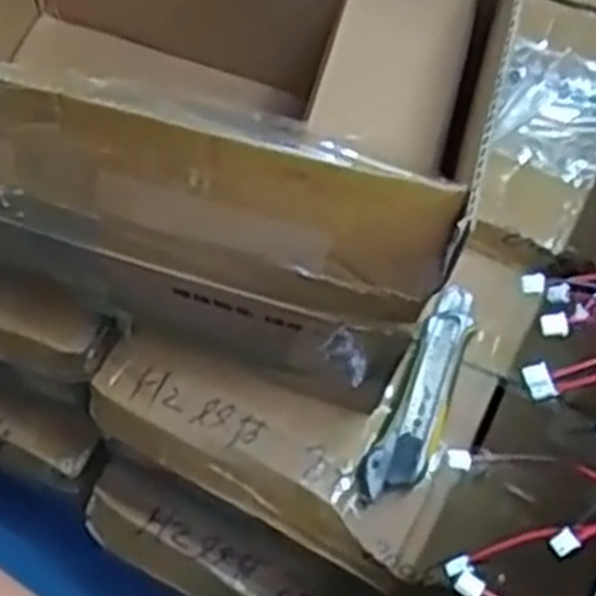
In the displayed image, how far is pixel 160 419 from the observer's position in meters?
0.657

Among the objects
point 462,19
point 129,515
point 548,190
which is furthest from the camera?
point 129,515

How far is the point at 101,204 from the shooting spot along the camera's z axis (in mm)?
489

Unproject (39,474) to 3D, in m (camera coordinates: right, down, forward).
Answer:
(-0.219, 0.149, 0.833)

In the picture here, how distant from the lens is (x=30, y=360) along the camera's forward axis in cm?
67.9

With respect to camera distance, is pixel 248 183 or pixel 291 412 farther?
pixel 291 412

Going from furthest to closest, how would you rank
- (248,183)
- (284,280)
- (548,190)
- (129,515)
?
(129,515)
(548,190)
(284,280)
(248,183)

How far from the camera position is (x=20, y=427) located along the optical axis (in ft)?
2.681

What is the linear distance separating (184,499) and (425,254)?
415mm

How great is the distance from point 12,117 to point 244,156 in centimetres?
11.6

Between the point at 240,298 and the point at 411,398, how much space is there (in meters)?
0.171

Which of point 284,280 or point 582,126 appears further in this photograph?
point 582,126

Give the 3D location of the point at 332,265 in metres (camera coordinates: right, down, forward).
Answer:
(0.016, -0.016, 0.473)

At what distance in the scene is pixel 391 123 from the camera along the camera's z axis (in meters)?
0.536

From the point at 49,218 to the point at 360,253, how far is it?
16.8 cm

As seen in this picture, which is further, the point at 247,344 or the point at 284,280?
the point at 247,344

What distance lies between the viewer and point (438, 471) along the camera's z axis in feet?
2.128

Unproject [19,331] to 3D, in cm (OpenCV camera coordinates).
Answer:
(-19.4, 2.4, 67.4)

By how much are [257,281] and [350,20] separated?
16.6 cm

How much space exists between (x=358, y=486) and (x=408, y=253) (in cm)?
23.3

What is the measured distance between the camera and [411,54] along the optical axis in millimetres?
553

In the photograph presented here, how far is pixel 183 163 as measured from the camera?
1.478 feet

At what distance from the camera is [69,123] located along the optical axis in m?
0.447
